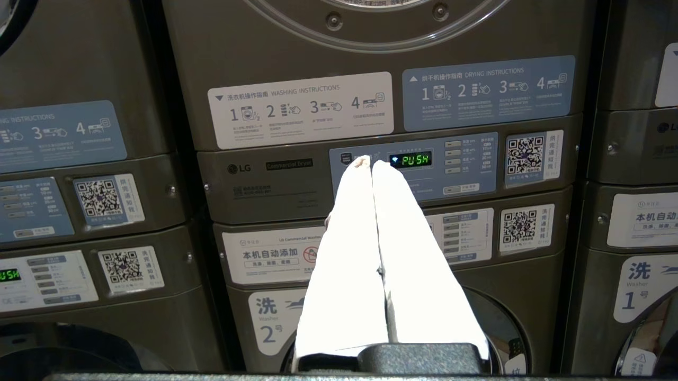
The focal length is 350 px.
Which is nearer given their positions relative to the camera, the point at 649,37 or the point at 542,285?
the point at 649,37

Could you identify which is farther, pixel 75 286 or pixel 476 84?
pixel 75 286

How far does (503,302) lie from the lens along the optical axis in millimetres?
678

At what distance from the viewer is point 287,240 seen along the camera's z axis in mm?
608

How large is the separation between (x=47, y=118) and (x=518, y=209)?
0.790 m

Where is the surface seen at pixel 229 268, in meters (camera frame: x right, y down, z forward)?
(-0.202, 0.139, 0.633)

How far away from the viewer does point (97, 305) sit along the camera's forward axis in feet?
2.079

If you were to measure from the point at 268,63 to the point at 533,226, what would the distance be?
538mm

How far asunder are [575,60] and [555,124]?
3.98 inches

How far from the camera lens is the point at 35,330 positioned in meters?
0.652

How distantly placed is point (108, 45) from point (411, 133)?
1.578 ft

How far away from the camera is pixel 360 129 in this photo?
550 mm

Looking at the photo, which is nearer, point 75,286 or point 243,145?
point 243,145

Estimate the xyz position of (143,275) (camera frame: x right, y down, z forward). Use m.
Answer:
(-0.358, 0.151, 0.628)

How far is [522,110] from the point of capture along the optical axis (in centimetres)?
56.0

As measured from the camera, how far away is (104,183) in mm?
571

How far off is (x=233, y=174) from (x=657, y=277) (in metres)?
0.800

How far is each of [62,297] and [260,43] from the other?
575mm

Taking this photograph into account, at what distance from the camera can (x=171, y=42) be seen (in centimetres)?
52.2

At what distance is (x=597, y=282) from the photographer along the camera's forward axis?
67.1 centimetres

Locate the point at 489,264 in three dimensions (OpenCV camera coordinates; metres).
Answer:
(0.278, 0.134, 0.643)
